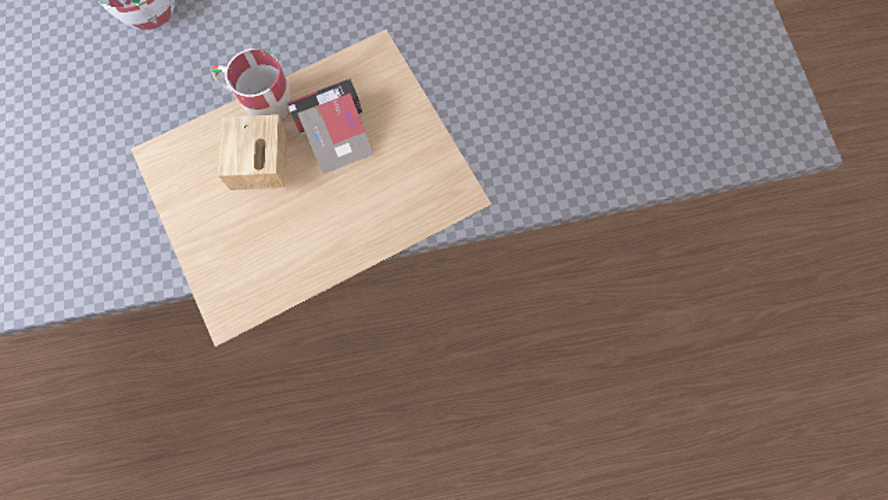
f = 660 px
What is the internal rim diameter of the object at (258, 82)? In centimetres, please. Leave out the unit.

7.4

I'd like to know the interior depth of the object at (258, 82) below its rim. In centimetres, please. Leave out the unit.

9.1

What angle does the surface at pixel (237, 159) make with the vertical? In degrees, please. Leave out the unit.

90

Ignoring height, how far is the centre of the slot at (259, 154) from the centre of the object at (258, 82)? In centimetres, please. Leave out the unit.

10.8

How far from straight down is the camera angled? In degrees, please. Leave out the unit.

18

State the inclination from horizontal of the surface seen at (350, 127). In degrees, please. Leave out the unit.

33

